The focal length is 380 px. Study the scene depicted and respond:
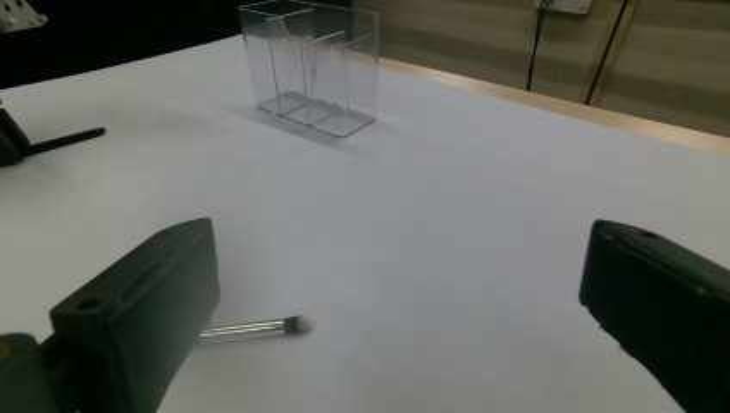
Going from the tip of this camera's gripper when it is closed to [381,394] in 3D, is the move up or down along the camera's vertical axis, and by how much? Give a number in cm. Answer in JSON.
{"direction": "down", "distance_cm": 7.8}

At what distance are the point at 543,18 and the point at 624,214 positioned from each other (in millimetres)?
1282

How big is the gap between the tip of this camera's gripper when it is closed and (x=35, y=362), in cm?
8.3

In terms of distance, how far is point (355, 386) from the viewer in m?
0.169

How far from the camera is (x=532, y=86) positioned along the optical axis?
1415 mm

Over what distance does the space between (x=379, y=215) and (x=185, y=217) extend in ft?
0.451

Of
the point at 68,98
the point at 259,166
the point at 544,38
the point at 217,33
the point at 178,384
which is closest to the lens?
the point at 178,384

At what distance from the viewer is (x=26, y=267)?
22.6cm

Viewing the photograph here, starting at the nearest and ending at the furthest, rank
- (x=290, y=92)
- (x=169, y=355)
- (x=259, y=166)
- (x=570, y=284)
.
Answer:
(x=169, y=355), (x=570, y=284), (x=259, y=166), (x=290, y=92)

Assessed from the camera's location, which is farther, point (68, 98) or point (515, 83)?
point (515, 83)

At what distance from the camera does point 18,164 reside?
318 millimetres

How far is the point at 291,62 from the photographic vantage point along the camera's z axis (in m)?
0.341

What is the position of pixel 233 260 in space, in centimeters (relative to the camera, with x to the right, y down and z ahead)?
(-8.1, 3.4, 23.1)

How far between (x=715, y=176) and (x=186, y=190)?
1.400 ft

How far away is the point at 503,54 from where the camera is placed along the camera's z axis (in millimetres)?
1411

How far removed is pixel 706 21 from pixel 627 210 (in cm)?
125.1

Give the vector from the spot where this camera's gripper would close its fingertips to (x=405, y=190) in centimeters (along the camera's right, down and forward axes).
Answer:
(2.3, -1.9, 17.8)

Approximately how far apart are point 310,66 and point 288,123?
7.3 cm

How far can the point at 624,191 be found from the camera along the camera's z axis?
289 millimetres

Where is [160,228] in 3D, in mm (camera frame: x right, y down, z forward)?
(-138, 15, 254)

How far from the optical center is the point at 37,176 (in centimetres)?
30.4

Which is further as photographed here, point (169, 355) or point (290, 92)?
point (290, 92)

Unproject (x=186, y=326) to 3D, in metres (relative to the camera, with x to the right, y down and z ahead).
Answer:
(-0.034, 0.023, 0.072)

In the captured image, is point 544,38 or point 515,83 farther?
point 515,83

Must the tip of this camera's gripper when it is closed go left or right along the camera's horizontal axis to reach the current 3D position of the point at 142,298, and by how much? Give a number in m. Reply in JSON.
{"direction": "left", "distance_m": 0.044}

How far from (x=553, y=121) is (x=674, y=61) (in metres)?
1.148

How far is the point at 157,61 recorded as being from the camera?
1.797ft
